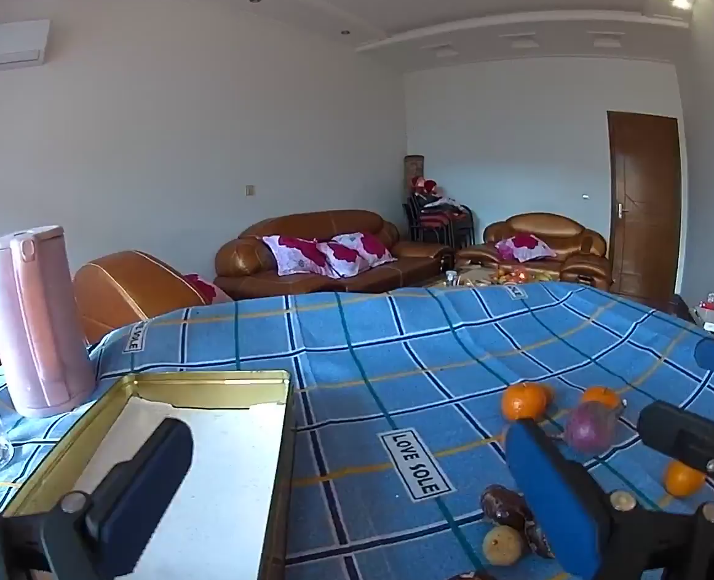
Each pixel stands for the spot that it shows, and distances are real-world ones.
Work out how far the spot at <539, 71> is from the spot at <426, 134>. ~1.72 m.
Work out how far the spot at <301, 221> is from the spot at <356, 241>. ~0.50 m.
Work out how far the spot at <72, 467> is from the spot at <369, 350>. ~0.39 m.
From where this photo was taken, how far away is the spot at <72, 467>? ~0.23 m.
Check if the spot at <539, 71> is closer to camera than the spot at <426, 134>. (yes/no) Yes.
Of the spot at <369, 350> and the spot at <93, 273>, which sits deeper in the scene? The spot at <93, 273>.
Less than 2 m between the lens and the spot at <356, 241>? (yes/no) No.
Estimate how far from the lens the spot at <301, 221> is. ~3.17 m.
